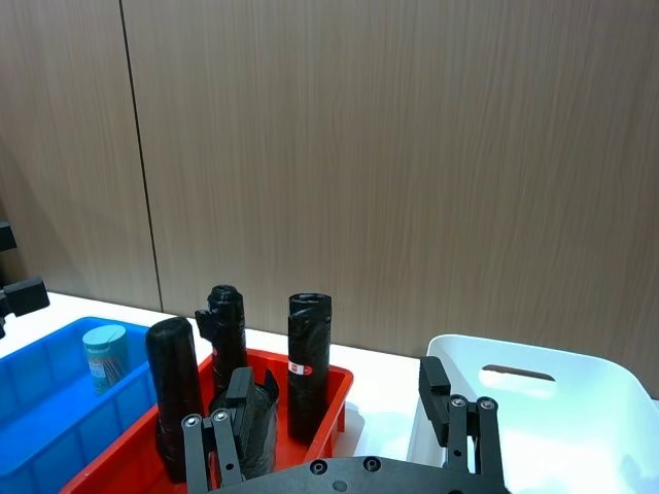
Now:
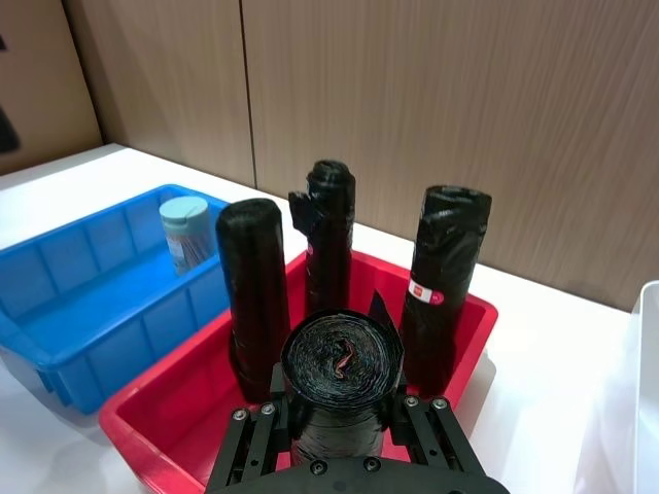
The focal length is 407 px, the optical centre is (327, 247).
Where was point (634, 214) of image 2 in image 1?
[436, 296]
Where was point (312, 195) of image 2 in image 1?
[212, 311]
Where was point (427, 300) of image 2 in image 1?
[301, 372]
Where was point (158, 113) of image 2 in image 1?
[65, 256]
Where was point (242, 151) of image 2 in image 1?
[148, 282]
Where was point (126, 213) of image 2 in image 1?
[46, 347]
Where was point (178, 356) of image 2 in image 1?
[116, 447]
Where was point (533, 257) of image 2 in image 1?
[385, 336]
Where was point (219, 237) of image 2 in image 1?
[148, 347]
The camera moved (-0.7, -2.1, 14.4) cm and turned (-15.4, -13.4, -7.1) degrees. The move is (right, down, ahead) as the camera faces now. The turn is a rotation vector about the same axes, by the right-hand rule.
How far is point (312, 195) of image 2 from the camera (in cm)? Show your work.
Match in image 1: (212, 311)
Lens distortion: small
Corrected for the turn = (212, 311) rotated by (15.4, 13.4, 7.1) degrees = (311, 192)
Disparity in y = 192 - 195 = -3 px, too small to triangulate
Depth by eye ≈ 31.6 cm
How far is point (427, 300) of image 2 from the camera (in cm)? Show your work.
Match in image 1: (301, 372)
Lens distortion: small
Corrected for the turn = (301, 372) rotated by (15.4, 13.4, 7.1) degrees = (388, 261)
Disparity in x = 388 - 427 = -39 px
Pixels from centre = 388 - 327 = 61 px
Depth = (focal length · move right - pixels from centre · move ahead) / disparity = (407 · (-0.7) - 61 · 14.4) / (-39) = (-284.9 - 878.4) / (-39) = -1163.3 / (-39) = 29.8 cm
